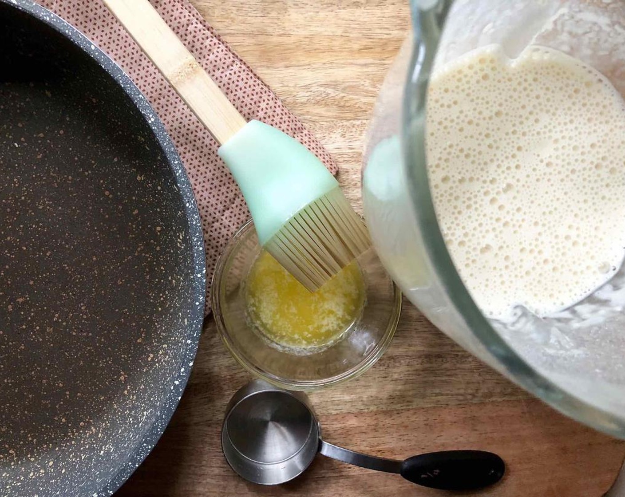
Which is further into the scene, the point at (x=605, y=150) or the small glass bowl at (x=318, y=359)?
small glass bowl at (x=318, y=359)
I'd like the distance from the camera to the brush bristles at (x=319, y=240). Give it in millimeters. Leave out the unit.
437
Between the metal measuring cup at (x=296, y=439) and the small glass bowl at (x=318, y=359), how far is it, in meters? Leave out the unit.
0.04
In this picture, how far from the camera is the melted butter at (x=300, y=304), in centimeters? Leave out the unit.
48
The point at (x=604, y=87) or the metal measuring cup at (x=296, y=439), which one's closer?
point at (x=604, y=87)
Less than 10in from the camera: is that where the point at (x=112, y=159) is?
No.
